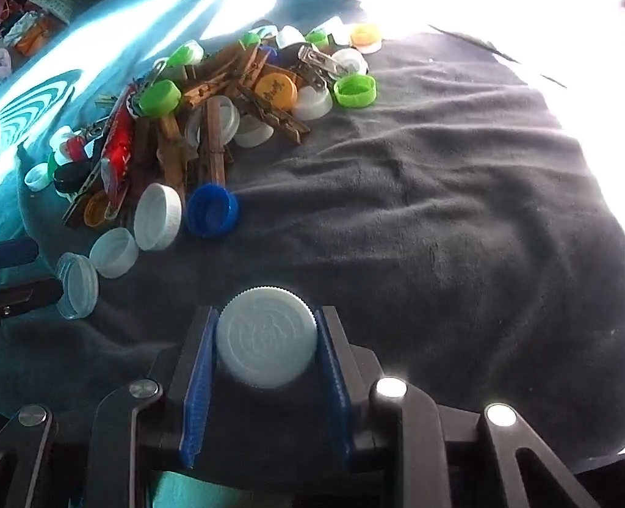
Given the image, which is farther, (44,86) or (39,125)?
(44,86)

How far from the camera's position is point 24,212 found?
0.855 ft

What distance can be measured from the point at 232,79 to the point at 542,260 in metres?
0.242

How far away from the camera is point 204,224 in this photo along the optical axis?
0.653ft

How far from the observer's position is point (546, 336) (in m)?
0.131

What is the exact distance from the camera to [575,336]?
0.125 m

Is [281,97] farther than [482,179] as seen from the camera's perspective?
Yes

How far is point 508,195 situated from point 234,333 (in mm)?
151

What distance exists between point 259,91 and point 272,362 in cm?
20.2

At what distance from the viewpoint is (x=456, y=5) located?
0.270 m

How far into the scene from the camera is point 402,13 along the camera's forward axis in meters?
0.332

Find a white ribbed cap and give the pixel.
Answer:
(268,338)

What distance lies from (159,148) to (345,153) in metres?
0.122

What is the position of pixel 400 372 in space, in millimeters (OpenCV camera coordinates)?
(35, 47, 141)

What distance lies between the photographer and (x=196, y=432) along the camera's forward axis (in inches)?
2.77

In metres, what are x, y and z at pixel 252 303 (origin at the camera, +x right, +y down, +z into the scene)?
(-0.017, 0.015, 0.109)

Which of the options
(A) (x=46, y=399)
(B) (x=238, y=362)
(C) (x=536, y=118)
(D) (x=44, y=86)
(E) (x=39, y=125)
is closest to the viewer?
(B) (x=238, y=362)

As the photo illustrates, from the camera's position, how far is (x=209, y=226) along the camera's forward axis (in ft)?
0.650
